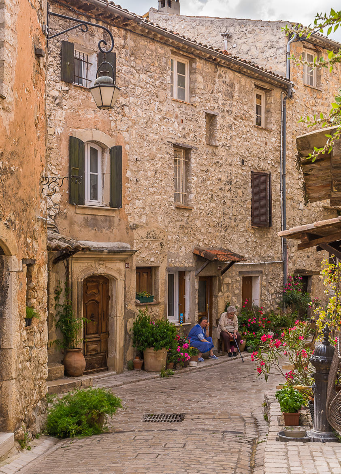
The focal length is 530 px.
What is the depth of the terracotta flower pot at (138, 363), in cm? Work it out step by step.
Edges: (137, 356), (137, 370)
Real size ≈ 32.7 cm
Apparent size = 370 − 356 = 14 px
Distance from the camera = focal length × real size / apparent size = 530 × 32.7 / 14 = 1237.9 cm
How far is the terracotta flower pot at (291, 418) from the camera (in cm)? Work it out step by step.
Edges: (282, 414), (299, 414)
Real size ≈ 21.4 cm
Apparent size = 299 − 282 = 17 px
Distance from the camera = focal length × real size / apparent size = 530 × 21.4 / 17 = 667.2 cm
